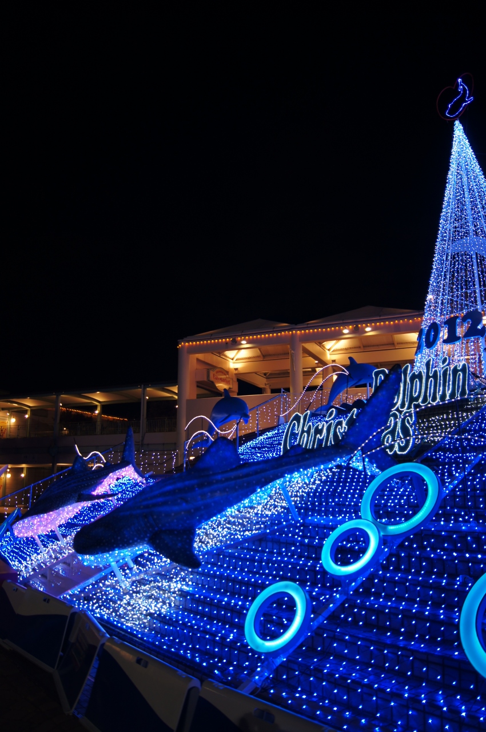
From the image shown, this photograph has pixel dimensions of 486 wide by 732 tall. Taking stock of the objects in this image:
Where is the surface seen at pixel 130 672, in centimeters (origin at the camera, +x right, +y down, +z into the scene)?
(-93, 252, 388)

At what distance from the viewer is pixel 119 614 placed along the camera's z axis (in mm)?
6605

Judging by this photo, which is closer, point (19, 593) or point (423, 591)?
point (423, 591)

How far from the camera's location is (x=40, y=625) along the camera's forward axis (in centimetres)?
567

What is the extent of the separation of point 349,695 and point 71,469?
754 centimetres

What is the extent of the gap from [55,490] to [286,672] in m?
5.88

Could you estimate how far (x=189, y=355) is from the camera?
869 inches

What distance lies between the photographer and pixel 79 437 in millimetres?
25172

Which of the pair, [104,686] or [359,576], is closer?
[104,686]

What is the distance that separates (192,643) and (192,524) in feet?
5.57

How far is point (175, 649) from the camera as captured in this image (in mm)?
5320

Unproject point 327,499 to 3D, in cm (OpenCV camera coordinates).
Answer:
(143, 227, 804)

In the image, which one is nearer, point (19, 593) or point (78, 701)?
point (78, 701)

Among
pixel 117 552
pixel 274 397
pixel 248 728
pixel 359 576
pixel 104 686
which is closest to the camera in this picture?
pixel 248 728

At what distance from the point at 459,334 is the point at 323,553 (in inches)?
323

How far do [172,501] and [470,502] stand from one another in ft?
13.1

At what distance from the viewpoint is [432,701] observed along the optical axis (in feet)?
12.1

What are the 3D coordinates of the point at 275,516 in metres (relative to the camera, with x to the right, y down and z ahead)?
(0.53, 2.43, 7.64)

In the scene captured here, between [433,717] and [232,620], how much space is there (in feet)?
8.62

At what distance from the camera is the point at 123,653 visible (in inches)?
160

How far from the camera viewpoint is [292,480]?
592 centimetres

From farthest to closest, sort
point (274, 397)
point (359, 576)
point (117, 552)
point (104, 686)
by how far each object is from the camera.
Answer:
point (274, 397) > point (117, 552) > point (359, 576) > point (104, 686)

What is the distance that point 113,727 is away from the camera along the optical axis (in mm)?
3863
